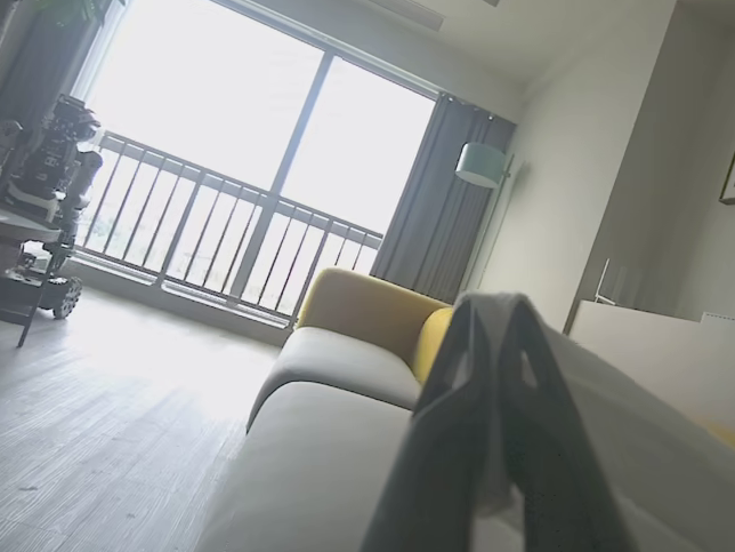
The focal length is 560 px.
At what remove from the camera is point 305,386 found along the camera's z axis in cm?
167.9

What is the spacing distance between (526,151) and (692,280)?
74.79 inches

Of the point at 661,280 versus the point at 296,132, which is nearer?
the point at 661,280

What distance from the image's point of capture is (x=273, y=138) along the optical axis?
4151mm

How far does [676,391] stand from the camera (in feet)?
4.31

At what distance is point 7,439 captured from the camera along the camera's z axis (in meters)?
1.65

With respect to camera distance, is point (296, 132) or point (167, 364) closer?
point (167, 364)

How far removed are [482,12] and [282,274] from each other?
2.22m

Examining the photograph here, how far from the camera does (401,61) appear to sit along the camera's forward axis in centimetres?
391.6

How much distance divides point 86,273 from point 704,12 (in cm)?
382.7

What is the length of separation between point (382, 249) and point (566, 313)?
6.824ft

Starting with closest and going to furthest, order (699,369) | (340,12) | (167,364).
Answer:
(699,369), (167,364), (340,12)

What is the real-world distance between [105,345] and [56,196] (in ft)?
2.32

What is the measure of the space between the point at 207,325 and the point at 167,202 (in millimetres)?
875

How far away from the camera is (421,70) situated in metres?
3.93

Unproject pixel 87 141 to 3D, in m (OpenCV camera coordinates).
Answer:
(-1.558, -0.768, 3.521)

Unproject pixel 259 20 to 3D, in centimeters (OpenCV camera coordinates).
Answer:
(-73.5, -179.3, 410.2)

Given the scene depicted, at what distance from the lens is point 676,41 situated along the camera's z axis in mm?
2056

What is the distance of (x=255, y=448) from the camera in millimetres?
1167

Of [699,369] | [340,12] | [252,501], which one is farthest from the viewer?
[340,12]

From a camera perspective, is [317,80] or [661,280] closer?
[661,280]

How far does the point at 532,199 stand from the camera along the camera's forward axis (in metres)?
2.99

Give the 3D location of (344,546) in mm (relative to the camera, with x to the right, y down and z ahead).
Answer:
(-30, 375, 797)
